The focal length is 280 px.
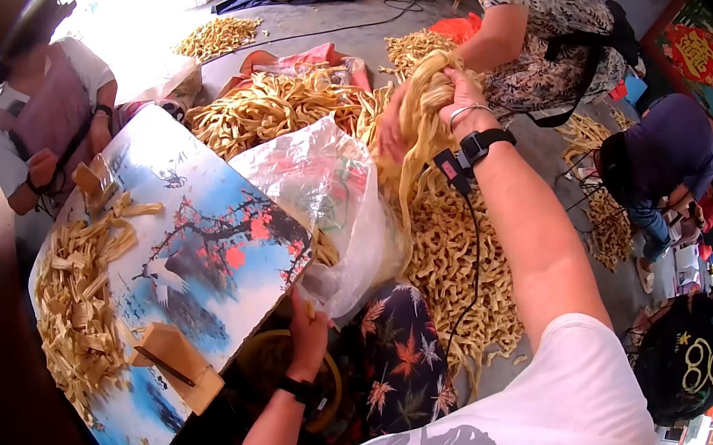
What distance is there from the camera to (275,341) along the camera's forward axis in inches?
24.40

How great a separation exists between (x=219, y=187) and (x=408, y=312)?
1.259 feet

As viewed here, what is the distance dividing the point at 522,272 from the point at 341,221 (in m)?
0.41

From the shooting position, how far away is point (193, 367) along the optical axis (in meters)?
0.28

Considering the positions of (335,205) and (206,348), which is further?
(335,205)

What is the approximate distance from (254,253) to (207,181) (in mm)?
158

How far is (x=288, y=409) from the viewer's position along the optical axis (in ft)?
1.04

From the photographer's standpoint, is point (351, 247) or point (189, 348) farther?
point (351, 247)

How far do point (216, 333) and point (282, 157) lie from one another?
39.2 centimetres

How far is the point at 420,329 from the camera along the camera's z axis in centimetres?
44.5

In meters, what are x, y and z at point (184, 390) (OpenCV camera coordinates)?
(-0.239, 0.218, 0.266)

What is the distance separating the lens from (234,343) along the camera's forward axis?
0.32 meters

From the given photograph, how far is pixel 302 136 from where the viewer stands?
611 mm

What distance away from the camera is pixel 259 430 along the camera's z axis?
282 mm

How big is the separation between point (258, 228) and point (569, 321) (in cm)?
38.9

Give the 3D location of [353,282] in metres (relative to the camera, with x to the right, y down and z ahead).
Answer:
(-0.006, 0.106, 0.480)

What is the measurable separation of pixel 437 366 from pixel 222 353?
0.35 meters

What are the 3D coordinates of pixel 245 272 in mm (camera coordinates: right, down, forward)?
(-155, 66, 357)

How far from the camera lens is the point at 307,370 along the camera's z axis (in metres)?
0.37

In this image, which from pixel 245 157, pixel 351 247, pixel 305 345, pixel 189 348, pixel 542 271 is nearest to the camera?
pixel 542 271

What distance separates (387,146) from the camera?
53.3 centimetres

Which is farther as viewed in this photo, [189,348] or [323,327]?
[323,327]

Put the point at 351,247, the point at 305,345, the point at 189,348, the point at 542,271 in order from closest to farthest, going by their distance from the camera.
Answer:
the point at 542,271
the point at 189,348
the point at 305,345
the point at 351,247
